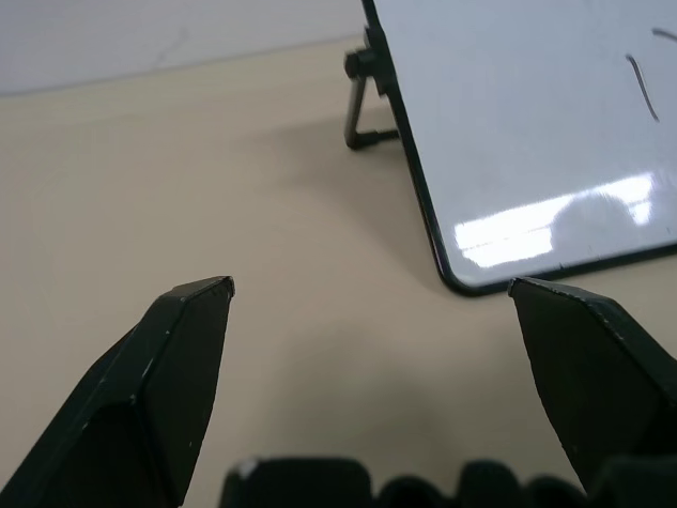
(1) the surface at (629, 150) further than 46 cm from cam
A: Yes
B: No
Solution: B: No
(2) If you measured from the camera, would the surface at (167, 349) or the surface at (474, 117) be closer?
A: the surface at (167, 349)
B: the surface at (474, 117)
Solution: A: the surface at (167, 349)
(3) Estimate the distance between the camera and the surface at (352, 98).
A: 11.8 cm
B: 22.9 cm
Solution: B: 22.9 cm
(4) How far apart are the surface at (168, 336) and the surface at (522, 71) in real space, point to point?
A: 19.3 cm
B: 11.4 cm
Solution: A: 19.3 cm
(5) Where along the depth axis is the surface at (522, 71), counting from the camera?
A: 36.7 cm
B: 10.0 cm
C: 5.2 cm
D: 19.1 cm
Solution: D: 19.1 cm
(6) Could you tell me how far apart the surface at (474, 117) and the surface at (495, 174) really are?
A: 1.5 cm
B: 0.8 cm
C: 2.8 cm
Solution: C: 2.8 cm
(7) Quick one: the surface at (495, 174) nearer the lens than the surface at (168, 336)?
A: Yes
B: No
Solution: B: No
